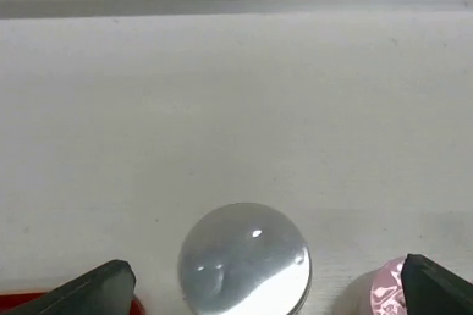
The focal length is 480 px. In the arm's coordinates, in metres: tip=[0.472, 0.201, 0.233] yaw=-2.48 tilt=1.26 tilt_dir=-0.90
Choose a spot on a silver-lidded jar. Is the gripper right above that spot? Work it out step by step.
Silver-lidded jar: at (243, 266)
Going straight down, the gripper lands at: (273, 303)
Gap right in the picture ≈ -0.013 m
Gap up in the picture ≈ 0.015 m
Picture right, in the arm's axes = (cos(yaw), sin(yaw)) = (cos(-2.48), sin(-2.48)) = (-0.789, -0.614)
Picture up, in the arm's axes = (-sin(yaw), cos(yaw)) = (0.614, -0.789)
Move = gap right × picture right + gap up × picture up = -0.013 × (-0.789, -0.614) + 0.015 × (0.614, -0.789) = (0.019, -0.004) m
New position = tip + move = (0.472, 0.201) + (0.019, -0.004) = (0.491, 0.197) m
Length of the move = √(0.019² + (-0.004)²) = 0.019 m
Lined up (within 0.02 m)? 0.019 < 0.02, so yes
